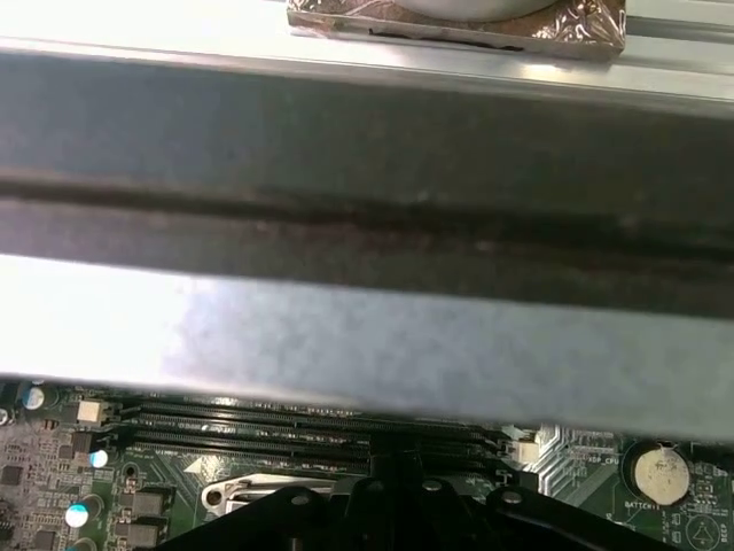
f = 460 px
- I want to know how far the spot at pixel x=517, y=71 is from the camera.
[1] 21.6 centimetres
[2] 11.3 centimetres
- [1] 21.6 centimetres
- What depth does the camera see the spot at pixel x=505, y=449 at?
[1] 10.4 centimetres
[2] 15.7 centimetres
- [2] 15.7 centimetres
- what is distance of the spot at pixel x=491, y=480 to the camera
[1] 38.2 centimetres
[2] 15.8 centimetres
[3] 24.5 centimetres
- [2] 15.8 centimetres
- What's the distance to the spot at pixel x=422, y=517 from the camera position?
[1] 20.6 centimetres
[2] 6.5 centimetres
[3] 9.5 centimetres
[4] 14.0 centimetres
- [3] 9.5 centimetres
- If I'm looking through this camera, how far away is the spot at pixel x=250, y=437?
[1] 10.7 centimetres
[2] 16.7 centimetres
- [2] 16.7 centimetres
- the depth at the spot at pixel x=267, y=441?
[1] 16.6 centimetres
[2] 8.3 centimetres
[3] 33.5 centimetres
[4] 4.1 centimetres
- [1] 16.6 centimetres
